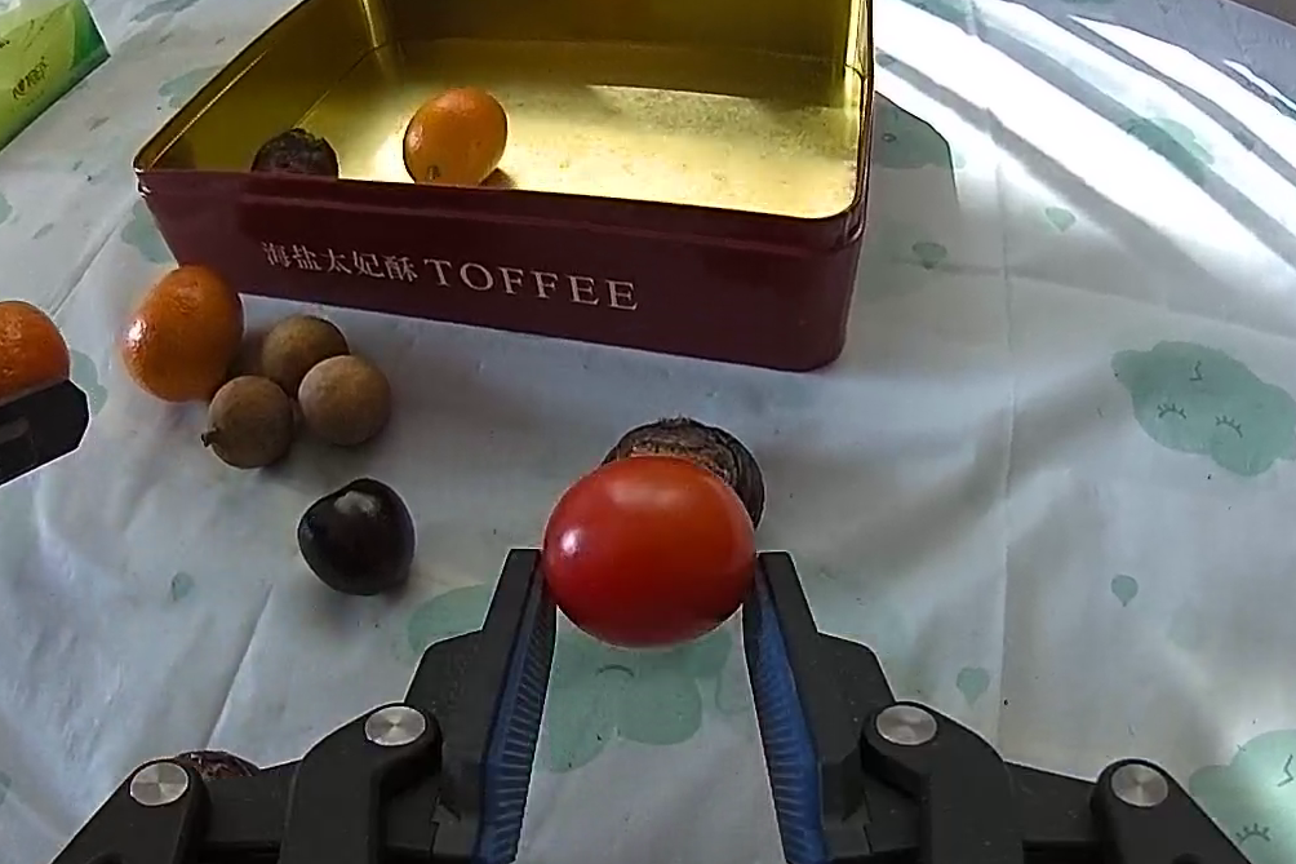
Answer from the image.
The physical width of the red tomato comes out to 1.2 inches.
